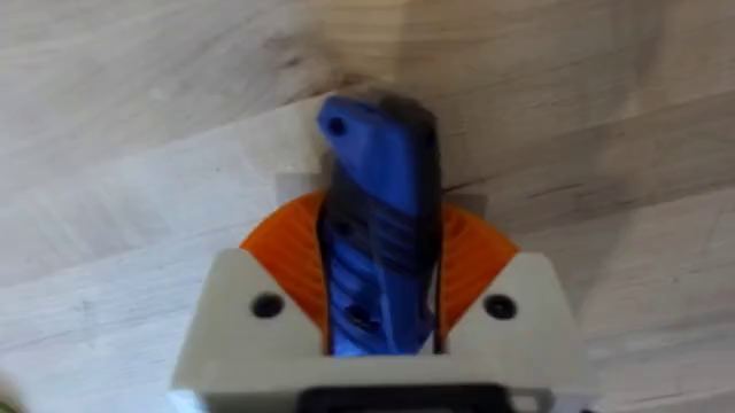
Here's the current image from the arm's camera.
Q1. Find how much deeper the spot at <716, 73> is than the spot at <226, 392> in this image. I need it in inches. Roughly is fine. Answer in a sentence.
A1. The front-to-back separation from the spot at <226, 392> back to the spot at <716, 73> is 3 inches.

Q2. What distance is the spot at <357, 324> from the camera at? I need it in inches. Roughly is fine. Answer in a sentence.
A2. By my estimate, the spot at <357, 324> is 7 inches from the camera.

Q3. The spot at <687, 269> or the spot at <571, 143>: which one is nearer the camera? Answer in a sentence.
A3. Weighing the spot at <687, 269> against the spot at <571, 143> for camera distance, the nearer is the spot at <571, 143>.

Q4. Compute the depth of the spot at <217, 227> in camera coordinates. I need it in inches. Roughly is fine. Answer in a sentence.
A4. The depth of the spot at <217, 227> is 8 inches.

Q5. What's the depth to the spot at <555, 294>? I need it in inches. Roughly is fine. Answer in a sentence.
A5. In this image, the depth of the spot at <555, 294> is roughly 5 inches.

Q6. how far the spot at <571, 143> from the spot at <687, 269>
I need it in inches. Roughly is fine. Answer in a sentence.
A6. The spot at <687, 269> lies at a distance from the spot at <571, 143> of about 4 inches.

